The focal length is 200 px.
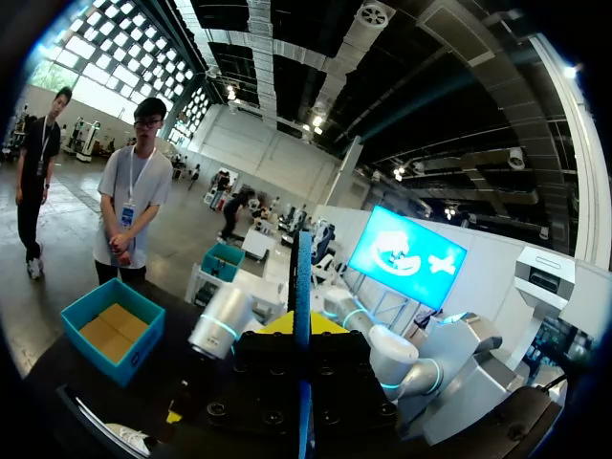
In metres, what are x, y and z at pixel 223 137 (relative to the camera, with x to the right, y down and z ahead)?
(-3.596, -4.285, 7.697)

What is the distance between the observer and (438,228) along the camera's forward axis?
126.89 inches

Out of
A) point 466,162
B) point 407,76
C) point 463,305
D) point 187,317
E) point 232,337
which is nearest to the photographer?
point 232,337

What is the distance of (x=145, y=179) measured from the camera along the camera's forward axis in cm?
84.8

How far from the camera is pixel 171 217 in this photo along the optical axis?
425.8 centimetres

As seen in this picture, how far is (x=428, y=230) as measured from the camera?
1.62 metres

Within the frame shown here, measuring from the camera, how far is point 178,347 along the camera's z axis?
62.8 centimetres

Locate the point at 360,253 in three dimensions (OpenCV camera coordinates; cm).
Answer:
(53.9, 18.9, 188.1)

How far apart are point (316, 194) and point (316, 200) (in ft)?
0.79

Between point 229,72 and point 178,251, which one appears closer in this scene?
point 178,251

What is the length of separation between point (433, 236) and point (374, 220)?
0.60 meters

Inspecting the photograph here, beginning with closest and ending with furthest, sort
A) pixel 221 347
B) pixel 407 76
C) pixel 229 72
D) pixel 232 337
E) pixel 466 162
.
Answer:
pixel 221 347
pixel 232 337
pixel 407 76
pixel 466 162
pixel 229 72

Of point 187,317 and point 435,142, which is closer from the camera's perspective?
point 187,317

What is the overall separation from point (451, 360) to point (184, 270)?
3173mm

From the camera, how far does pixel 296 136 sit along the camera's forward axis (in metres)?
7.89

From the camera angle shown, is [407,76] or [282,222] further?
[282,222]

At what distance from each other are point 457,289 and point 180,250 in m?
4.60

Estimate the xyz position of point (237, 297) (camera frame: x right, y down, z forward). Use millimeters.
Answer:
(-161, 153, 451)

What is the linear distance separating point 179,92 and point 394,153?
8.40 m

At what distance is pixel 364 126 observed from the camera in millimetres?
5615

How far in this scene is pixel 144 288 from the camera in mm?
819

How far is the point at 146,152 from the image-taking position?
31.38 inches

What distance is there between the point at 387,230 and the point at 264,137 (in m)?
7.74
